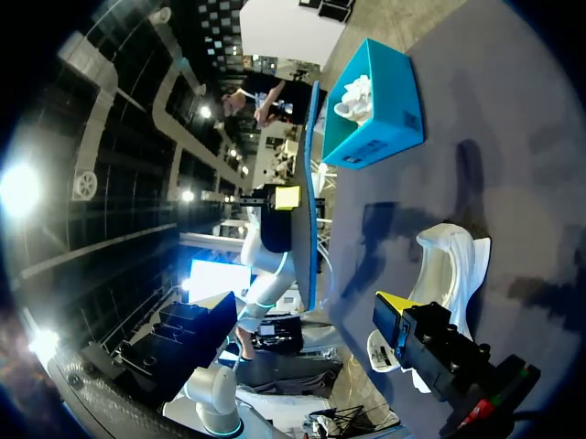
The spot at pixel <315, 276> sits 159 mm from the camera.
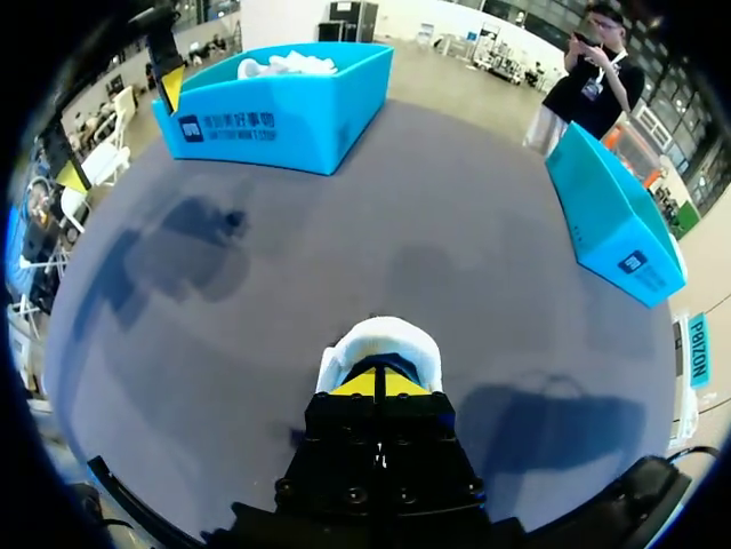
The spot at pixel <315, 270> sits 236 mm from the camera.
